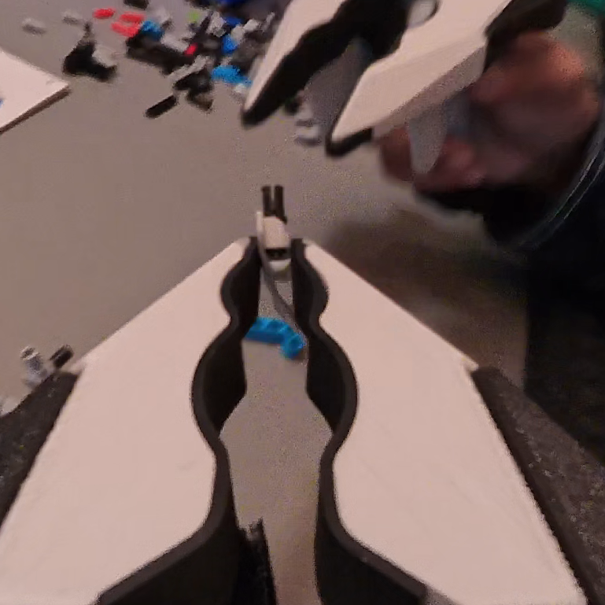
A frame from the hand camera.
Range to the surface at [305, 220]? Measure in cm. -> Its depth is about 35.8 cm.
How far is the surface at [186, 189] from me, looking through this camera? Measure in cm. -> Depth: 33.0 cm.
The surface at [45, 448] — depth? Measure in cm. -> About 8.1 cm.
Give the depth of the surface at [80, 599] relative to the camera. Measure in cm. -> Close to 6.3 cm.
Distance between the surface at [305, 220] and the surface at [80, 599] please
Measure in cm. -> Roughly 30.5 cm in a straight line.
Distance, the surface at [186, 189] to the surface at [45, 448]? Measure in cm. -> Around 26.3 cm.
